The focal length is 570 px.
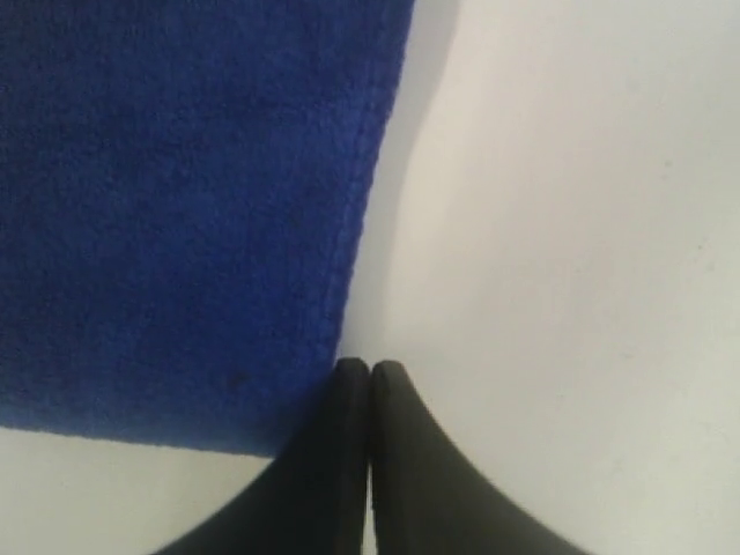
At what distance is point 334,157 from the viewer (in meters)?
0.116

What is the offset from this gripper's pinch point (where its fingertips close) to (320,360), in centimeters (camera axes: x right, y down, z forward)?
(-1.0, -0.9, 0.3)

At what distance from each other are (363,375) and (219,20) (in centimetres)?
7.3

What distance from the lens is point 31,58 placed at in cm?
10.7

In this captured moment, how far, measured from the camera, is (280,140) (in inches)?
4.52

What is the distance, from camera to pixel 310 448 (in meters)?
0.082

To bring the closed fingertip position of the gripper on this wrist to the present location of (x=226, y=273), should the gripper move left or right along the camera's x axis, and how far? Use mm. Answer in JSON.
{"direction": "left", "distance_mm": 29}

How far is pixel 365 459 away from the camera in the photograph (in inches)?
3.65

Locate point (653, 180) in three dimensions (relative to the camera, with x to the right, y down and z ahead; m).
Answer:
(0.066, -0.017, 0.133)

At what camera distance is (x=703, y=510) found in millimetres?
152

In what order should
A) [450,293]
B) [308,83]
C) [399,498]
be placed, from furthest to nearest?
1. [450,293]
2. [308,83]
3. [399,498]

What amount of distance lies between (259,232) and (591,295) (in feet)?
0.262

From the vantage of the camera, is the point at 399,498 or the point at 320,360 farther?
the point at 320,360

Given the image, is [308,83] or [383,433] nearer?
[383,433]

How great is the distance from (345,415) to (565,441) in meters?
0.078

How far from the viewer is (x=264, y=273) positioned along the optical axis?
0.389 ft

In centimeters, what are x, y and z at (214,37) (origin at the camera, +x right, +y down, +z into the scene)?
(-3.0, -4.1, 11.0)

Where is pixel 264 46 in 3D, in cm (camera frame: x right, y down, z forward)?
(-2.0, -4.0, 11.1)

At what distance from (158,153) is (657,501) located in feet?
0.489

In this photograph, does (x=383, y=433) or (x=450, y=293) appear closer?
(x=383, y=433)

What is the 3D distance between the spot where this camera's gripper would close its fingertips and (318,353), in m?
0.015

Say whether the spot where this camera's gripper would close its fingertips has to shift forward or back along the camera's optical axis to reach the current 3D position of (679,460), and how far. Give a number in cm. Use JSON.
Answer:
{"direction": "forward", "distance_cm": 2.9}

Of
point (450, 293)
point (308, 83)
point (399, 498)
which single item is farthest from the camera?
point (450, 293)

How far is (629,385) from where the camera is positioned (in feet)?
0.469

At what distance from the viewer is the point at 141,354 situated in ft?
0.389

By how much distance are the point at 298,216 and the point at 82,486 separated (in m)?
0.082

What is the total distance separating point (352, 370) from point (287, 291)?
0.023 meters
